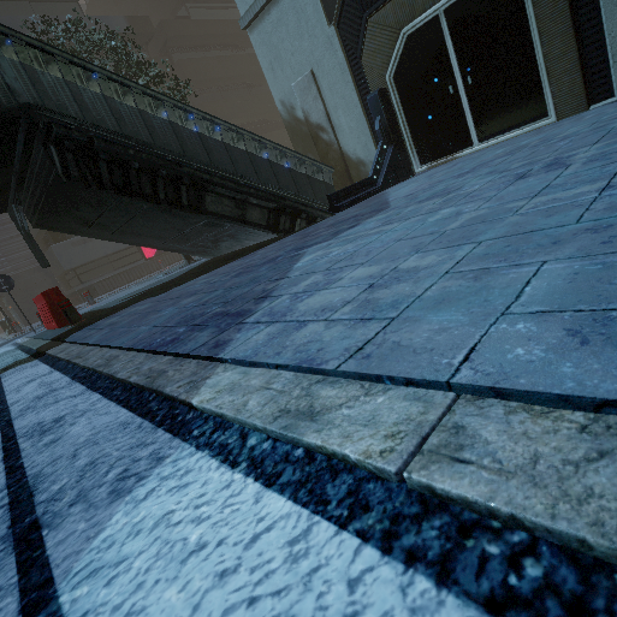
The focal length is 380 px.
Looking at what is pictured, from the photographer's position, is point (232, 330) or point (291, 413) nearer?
point (291, 413)

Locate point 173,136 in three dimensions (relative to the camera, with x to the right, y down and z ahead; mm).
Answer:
(-2283, -2943, 6708)

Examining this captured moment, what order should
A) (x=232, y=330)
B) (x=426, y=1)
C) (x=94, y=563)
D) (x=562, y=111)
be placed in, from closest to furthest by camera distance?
(x=94, y=563)
(x=232, y=330)
(x=562, y=111)
(x=426, y=1)

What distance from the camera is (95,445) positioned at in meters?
1.66

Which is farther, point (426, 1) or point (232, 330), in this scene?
point (426, 1)

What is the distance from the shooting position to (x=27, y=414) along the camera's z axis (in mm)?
2693

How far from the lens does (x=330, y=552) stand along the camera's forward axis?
0.73m

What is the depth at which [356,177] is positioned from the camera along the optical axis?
1203 cm

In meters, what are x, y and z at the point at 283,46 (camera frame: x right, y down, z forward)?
(-0.73, -7.92, 11.69)

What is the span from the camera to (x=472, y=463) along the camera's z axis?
2.34 ft

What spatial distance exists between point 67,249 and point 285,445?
1000 inches

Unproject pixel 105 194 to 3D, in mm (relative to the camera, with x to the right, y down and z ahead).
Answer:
(-3498, -1980, 6847)

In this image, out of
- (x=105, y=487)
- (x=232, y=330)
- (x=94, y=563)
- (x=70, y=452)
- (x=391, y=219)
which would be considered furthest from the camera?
(x=391, y=219)

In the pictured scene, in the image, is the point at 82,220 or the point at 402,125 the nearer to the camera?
the point at 82,220

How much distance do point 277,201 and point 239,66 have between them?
94.8 ft

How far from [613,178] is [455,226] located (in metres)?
0.86

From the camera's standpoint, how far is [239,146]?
749cm

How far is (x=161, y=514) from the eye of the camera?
3.35ft

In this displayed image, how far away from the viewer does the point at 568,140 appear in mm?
4320

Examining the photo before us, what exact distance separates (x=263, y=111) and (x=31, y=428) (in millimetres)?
33804

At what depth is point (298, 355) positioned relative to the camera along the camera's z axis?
4.97 feet

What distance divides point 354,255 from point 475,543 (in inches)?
98.7

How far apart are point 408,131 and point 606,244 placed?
1015 centimetres
